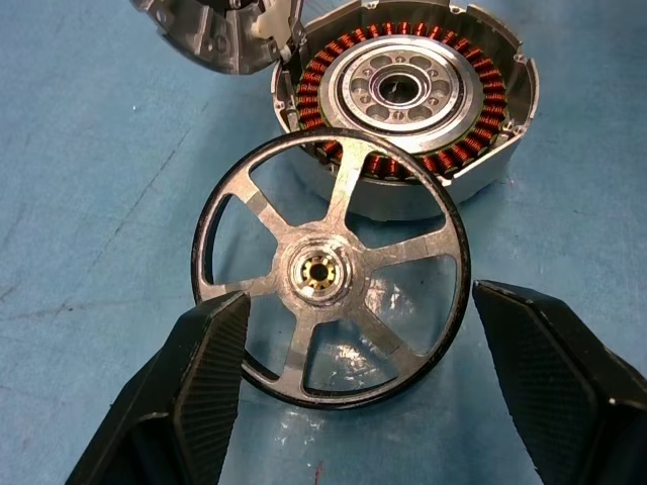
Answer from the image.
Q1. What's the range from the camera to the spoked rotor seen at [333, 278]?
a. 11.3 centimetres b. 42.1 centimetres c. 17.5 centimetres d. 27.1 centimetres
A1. a

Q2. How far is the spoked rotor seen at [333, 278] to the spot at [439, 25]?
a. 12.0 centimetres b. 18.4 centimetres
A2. a

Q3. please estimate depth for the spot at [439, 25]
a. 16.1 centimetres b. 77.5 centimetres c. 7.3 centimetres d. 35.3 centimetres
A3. a

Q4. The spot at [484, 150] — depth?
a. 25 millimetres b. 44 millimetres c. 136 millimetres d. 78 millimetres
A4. c

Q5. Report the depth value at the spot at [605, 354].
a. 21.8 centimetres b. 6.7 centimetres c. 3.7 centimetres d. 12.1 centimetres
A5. b

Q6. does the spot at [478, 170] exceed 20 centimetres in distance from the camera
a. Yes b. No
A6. b

